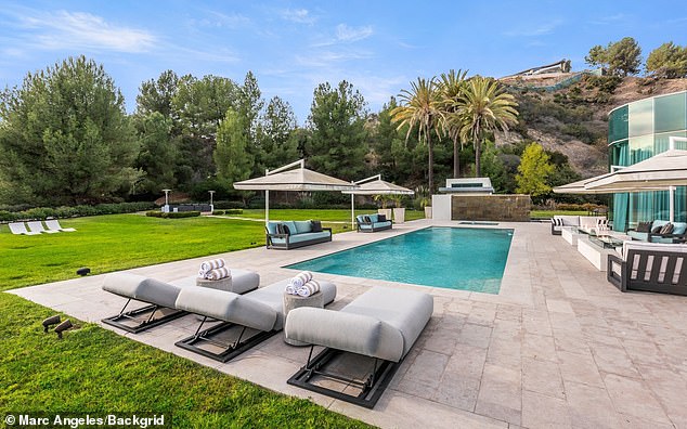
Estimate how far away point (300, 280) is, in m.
3.488
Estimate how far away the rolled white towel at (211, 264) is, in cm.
423.0
